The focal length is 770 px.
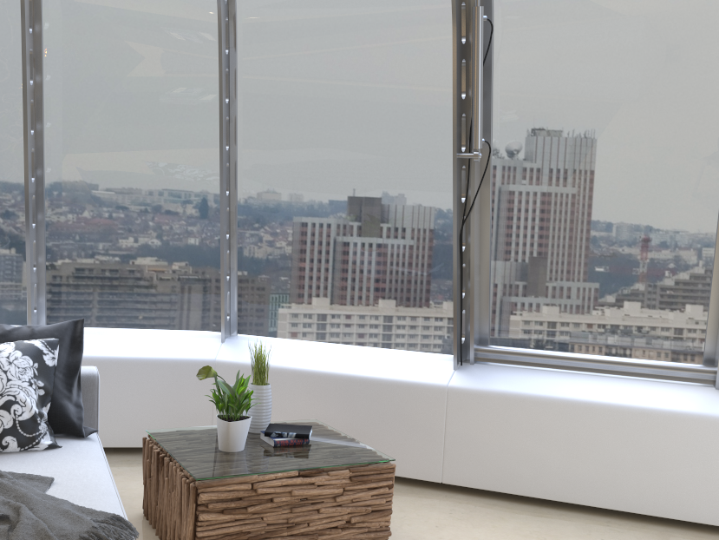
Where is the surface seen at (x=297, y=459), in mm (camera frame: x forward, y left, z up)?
(3487, 285, -864)

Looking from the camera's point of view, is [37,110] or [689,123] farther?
[37,110]

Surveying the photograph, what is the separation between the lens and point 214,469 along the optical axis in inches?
129

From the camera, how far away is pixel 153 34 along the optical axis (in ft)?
15.7

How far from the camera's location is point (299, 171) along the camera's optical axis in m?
4.98

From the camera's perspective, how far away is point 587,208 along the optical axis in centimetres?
444

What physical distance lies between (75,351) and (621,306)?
3046 mm

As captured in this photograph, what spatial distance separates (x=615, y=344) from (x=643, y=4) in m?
1.91

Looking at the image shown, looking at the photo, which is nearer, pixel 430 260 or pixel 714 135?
pixel 714 135

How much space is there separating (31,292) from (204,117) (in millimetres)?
1569

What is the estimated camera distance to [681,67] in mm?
4076

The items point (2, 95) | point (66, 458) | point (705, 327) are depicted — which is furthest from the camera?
point (2, 95)

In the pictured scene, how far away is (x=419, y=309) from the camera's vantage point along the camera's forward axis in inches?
196

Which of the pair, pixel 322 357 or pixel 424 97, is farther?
pixel 322 357

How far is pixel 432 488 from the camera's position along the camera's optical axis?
4557mm

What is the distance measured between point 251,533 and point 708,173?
3.01 m

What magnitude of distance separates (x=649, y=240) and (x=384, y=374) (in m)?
1.71

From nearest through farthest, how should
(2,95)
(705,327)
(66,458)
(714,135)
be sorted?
(66,458) < (714,135) < (705,327) < (2,95)

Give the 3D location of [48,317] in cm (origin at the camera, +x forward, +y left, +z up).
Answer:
(523, 212, -32)

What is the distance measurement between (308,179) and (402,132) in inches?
27.9

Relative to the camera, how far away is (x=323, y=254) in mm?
5096

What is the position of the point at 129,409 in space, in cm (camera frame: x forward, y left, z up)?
(488, 147, -89)

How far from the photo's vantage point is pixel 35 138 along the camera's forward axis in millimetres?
4821
